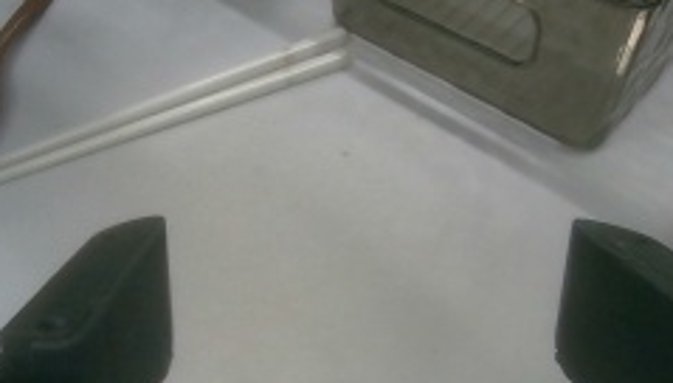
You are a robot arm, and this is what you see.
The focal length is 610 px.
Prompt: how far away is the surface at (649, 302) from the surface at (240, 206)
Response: 20.4 centimetres

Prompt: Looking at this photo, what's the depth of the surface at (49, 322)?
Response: 6.8 centimetres

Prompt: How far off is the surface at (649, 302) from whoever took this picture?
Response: 8.0 centimetres

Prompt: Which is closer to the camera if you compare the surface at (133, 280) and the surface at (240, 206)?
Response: The surface at (133, 280)

